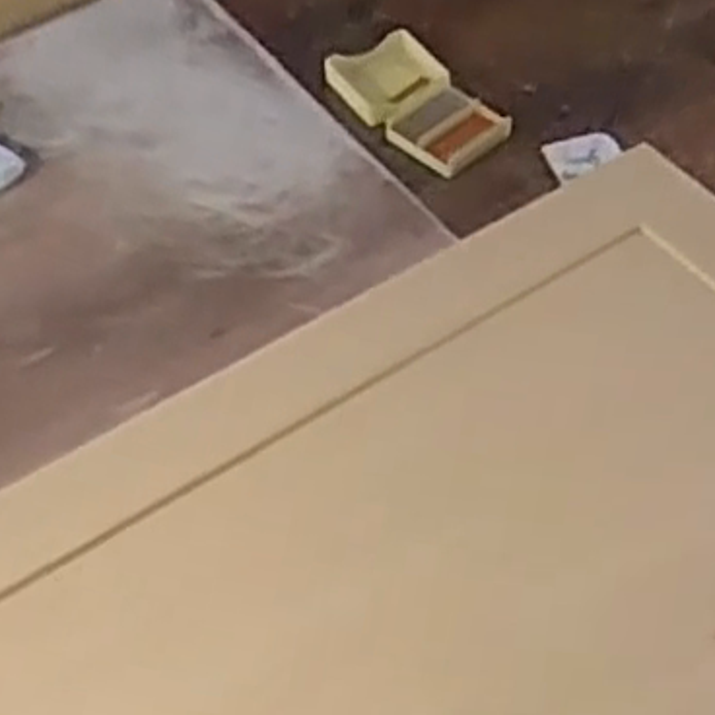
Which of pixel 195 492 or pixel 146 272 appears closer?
pixel 195 492

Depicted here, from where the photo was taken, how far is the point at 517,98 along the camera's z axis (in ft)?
3.68

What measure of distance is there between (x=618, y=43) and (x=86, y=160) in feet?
1.56

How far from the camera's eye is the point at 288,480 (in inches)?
22.39

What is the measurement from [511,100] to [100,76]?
0.36m

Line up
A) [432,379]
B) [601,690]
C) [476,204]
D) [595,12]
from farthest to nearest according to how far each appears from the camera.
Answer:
[595,12]
[476,204]
[432,379]
[601,690]

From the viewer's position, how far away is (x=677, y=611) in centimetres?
51.4

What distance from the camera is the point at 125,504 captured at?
1.874 ft

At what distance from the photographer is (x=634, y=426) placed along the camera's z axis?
0.59 metres

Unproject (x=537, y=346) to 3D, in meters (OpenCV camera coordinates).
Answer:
(0.092, -0.006, 0.621)

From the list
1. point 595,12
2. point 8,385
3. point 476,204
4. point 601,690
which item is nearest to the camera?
point 601,690

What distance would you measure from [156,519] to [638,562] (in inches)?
8.72

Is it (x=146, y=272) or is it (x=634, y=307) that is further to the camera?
(x=146, y=272)

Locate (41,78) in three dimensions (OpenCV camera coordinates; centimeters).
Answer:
(-24.4, -21.5, 102.7)

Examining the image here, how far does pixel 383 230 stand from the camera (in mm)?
905

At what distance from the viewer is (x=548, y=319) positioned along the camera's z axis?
0.63 m

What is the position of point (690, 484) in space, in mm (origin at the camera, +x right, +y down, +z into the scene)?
(159, 60, 564)

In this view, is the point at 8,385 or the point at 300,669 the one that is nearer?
the point at 300,669

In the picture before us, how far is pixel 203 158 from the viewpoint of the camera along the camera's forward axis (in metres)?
0.95

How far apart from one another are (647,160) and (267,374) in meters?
0.27

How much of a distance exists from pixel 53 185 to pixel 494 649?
1.902 ft

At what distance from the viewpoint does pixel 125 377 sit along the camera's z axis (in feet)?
2.74

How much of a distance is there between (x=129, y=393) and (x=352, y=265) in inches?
7.14
